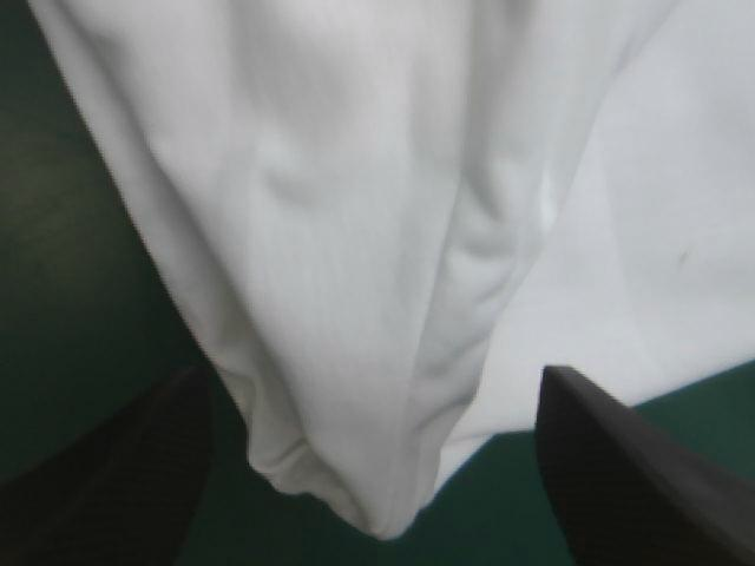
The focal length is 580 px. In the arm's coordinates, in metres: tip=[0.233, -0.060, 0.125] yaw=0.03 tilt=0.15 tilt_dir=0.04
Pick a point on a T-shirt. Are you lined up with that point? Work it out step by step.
T-shirt: pixel (378, 258)
Going straight down, the gripper lands at: (373, 380)
Offset right in the picture ≈ 0.003 m
Offset up in the picture ≈ 0.025 m
Picture right, in the arm's axes = (cos(yaw), sin(yaw)) = (cos(0.03), sin(0.03)) = (1.000, 0.030)
Picture up, in the arm's axes = (-sin(yaw), cos(yaw)) = (-0.030, 1.000)
Move = offset right * picture right + offset up * picture up = 0.003 * (1.000, 0.030) + 0.025 * (-0.030, 1.000) = (0.002, 0.025) m
Target = tip + move = (0.233, -0.060) + (0.002, 0.025) = (0.235, -0.035) m
Length of the move = sqrt(0.002^2 + 0.025^2) = 0.025 m
Lined up (within 0.02 m)? 0.025 >= 0.02, so no
